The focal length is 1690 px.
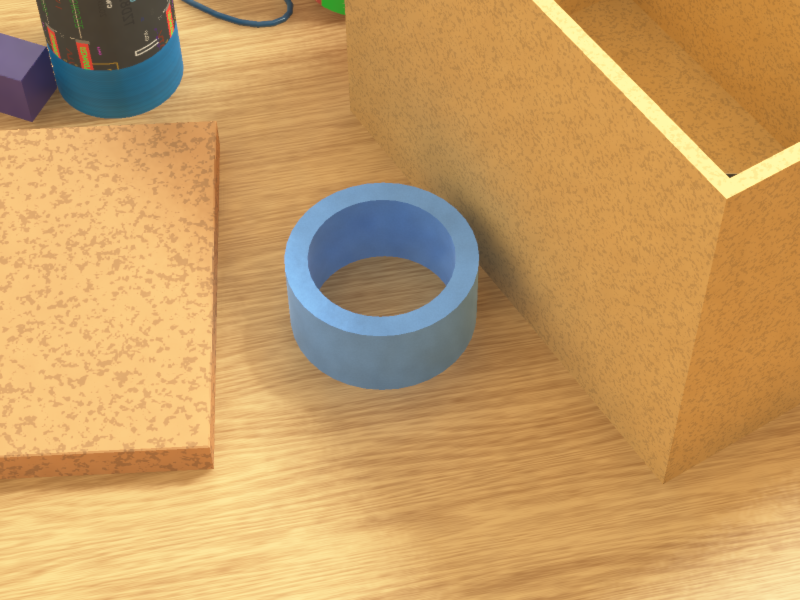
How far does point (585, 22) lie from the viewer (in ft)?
3.378

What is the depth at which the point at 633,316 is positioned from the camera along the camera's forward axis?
30.86 inches

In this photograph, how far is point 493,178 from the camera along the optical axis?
854 millimetres

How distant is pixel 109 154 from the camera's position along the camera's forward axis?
3.100 feet

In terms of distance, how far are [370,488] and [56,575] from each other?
15.8cm

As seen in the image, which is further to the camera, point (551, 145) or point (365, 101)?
point (365, 101)

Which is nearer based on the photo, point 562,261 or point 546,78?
point 546,78

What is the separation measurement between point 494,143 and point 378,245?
0.114m

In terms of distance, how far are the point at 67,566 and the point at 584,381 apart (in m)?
0.274

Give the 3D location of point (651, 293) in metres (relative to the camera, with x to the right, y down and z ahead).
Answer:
(0.112, -0.003, 0.757)

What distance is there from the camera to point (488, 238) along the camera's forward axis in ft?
2.937

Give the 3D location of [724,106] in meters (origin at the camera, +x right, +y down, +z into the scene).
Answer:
(0.189, -0.113, 0.987)

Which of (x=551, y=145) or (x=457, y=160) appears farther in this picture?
(x=457, y=160)

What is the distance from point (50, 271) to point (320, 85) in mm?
208

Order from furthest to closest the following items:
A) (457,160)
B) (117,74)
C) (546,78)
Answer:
(117,74) > (457,160) > (546,78)

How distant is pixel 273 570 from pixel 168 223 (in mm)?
209

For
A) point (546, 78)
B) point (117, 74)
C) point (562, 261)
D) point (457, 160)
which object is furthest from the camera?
point (117, 74)

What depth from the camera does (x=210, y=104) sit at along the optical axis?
3.270 feet

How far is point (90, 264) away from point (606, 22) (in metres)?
0.352

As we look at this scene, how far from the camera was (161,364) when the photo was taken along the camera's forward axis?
0.860m

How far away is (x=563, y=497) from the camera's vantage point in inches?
32.92

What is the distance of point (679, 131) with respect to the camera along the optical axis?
68.5cm

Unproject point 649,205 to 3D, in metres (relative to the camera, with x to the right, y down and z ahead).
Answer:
(0.106, -0.040, 0.722)
